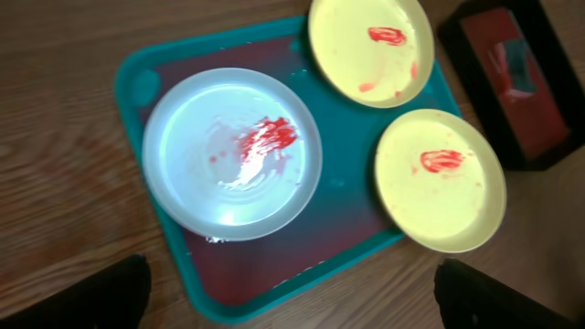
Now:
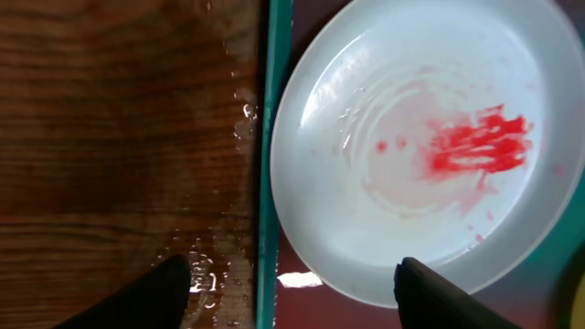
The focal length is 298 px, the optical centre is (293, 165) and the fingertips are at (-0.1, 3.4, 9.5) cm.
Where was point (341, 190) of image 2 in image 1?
[203, 188]
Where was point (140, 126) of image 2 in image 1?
[81, 200]
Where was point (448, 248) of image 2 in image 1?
[284, 196]
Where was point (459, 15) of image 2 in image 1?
[218, 89]
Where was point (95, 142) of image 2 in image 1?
[58, 217]
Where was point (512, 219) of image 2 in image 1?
[308, 167]
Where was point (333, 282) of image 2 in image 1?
[228, 237]
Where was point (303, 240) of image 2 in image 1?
[199, 222]
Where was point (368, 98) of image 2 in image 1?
[193, 140]
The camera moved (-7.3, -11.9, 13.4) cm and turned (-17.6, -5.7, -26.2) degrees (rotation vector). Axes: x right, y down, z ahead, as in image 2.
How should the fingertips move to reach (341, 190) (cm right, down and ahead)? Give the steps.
Match in image 1: (203, 188)
Lens distortion: small
With the camera's turn undone = (203, 188) rotated by (17.6, 5.7, 26.2) degrees = (251, 62)
Disparity in y = 62 - 190 = -128 px
Pixels from centre = 62 - 165 = -103 px
Depth = (focal length × move down - pixels from centre × move ahead) / disparity = (298 × (-11.9) - (-103) × 13.4) / (-128) = (-3546.2 - (-1380.2)) / (-128) = -2166 / (-128) = 16.9 cm
Right of the camera = (x - centre x) × depth / focal length = (341 - 293) × 16.9 / 298 = 2.7 cm
Down from the camera = (y - centre y) × depth / focal length = (190 - 165) × 16.9 / 298 = 1.4 cm
From the fingertips = (right, down, depth) - fingertips = (2.7, 1.4, 16.9) - (-0.1, 3.4, 9.5) = (2.8, -2.0, 7.4) cm
Between the fingers? no
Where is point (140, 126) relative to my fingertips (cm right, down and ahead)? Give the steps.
Match in image 1: (81, 200)
Lens distortion: small
With the camera's turn undone = (81, 200) rotated by (17.6, 5.7, 26.2) degrees = (138, 20)
Disparity in y = 20 - 126 = -106 px
Pixels from centre = 20 - 165 = -145 px
Depth = (focal length × move down - pixels from centre × move ahead) / disparity = (298 × (-11.9) - (-145) × 13.4) / (-106) = (-3546.2 - (-1943)) / (-106) = -1603.2 / (-106) = 15.1 cm
Right of the camera = (x - centre x) × depth / focal length = (140 - 293) × 15.1 / 298 = -7.8 cm
Down from the camera = (y - centre y) × depth / focal length = (126 - 165) × 15.1 / 298 = -2.0 cm
From the fingertips = (right, down, depth) - fingertips = (-7.8, -2.0, 15.1) - (-0.1, 3.4, 9.5) = (-7.7, -5.4, 5.6) cm
Between the fingers? no
